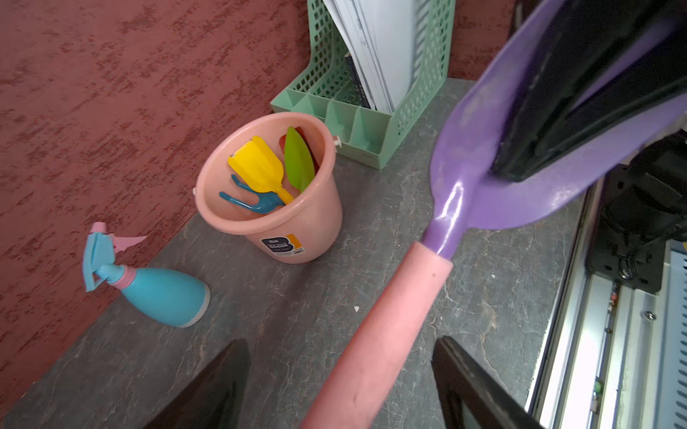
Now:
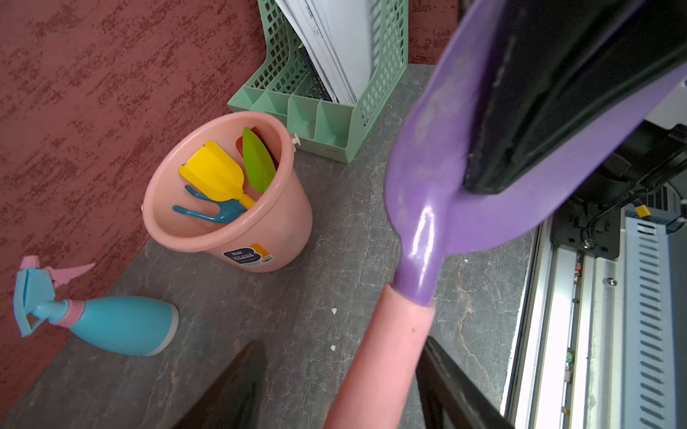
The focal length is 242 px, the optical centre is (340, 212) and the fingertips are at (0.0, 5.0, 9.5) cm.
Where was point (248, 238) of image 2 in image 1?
[286, 228]
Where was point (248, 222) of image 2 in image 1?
[291, 212]
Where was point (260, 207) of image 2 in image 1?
[302, 199]
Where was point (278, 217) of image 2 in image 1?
[313, 212]
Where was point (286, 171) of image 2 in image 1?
[328, 168]
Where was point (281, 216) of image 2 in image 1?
[315, 211]
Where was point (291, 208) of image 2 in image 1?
[324, 205]
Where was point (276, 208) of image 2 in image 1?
[314, 203]
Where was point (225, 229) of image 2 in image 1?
[267, 217]
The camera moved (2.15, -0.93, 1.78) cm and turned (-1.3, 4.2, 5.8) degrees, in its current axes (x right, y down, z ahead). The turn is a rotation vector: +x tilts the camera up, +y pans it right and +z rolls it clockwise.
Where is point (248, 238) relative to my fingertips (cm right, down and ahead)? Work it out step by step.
Match in image 1: (286, 228)
Lens distortion: small
Without the rotation = (286, 228) rotated by (1.3, -4.2, -5.8) degrees = (269, 229)
Shift in x = 269 - 248 = 21 px
Pixels from centre = 269 - 340 = -71 px
Depth = (focal length * move right - pixels from centre * move ahead) / shift = (242 * 2.15 - (-71) * 1.78) / 21 = (520.3 - (-126.38)) / 21 = 646.68 / 21 = 30.8 cm
Right of the camera: about -11.8 cm
Down from the camera: about 3.1 cm
From the fingertips = (right, down, depth) - fingertips = (-11.8, 3.1, 30.8) - (0.0, 5.0, 9.5) = (-11.8, -1.9, 21.3) cm
Between the fingers? no
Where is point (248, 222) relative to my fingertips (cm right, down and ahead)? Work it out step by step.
Match in image 1: (291, 212)
Lens distortion: small
Without the rotation = (291, 212) rotated by (1.3, -4.2, -5.8) degrees = (272, 212)
Shift in x = 272 - 248 = 24 px
Pixels from centre = 272 - 340 = -68 px
Depth = (focal length * move right - pixels from centre * move ahead) / shift = (242 * 2.15 - (-68) * 1.78) / 24 = (520.3 - (-121.04)) / 24 = 641.34 / 24 = 26.7 cm
Right of the camera = (x - centre x) * depth / focal length = (248 - 340) * 26.7 / 242 = -10.2 cm
Down from the camera = (y - centre y) * depth / focal length = (222 - 212) * 26.7 / 242 = 1.1 cm
From the fingertips = (right, down, depth) - fingertips = (-10.2, 1.1, 26.7) - (0.0, 5.0, 9.5) = (-10.2, -3.9, 17.2) cm
Between the fingers? no
